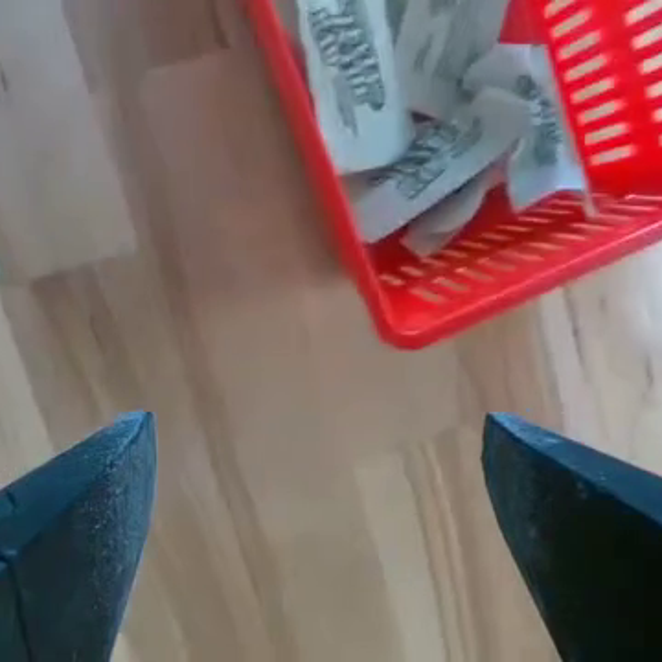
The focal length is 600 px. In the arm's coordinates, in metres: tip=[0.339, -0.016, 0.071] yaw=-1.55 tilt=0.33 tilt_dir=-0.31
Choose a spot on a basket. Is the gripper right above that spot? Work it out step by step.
Basket: pixel (659, 94)
Spot straight below the gripper: (272, 378)
Gap right in the picture ≈ 0.105 m
Gap up in the picture ≈ 0.083 m
Picture right, in the arm's axes = (cos(yaw), sin(yaw)) = (cos(-1.55), sin(-1.55)) = (0.021, -1.000)
Picture up, in the arm's axes = (-sin(yaw), cos(yaw)) = (1.000, 0.021)
Move = gap right × picture right + gap up × picture up = 0.105 × (0.021, -1.000) + 0.083 × (1.000, 0.021) = (0.085, -0.103) m
Target = tip + move = (0.339, -0.016) + (0.085, -0.103) = (0.424, -0.119) m
Length of the move = √(0.085² + (-0.103)²) = 0.134 m
Lined up (within 0.02 m)? 0.134 ≥ 0.02, so no
